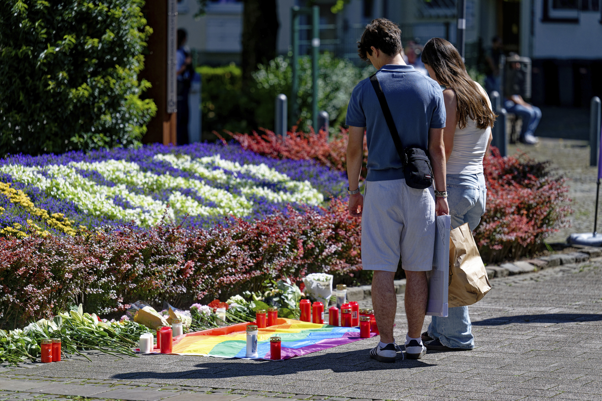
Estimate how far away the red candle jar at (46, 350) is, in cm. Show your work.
Edges: (46, 338), (46, 362)
Real size: about 14.9 cm
Size in the image = 362 - 338 = 24 px
Focal length: about 1620 px
Distance = focal length * real size / size in the image = 1620 * 14.9 / 24 = 1005.8 cm
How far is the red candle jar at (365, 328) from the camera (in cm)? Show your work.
Edges: (365, 315), (365, 338)
Real size: about 15.7 cm
Size in the image = 338 - 315 = 23 px
Distance = focal length * real size / size in the image = 1620 * 15.7 / 23 = 1105.8 cm
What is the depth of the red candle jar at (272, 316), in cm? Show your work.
Edges: (272, 307), (272, 325)
Real size: about 13.5 cm
Size in the image = 325 - 307 = 18 px
Distance = focal length * real size / size in the image = 1620 * 13.5 / 18 = 1215.0 cm
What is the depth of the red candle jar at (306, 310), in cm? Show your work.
Edges: (305, 299), (305, 321)
Real size: about 17.0 cm
Size in the image = 321 - 299 = 22 px
Distance = focal length * real size / size in the image = 1620 * 17.0 / 22 = 1251.8 cm
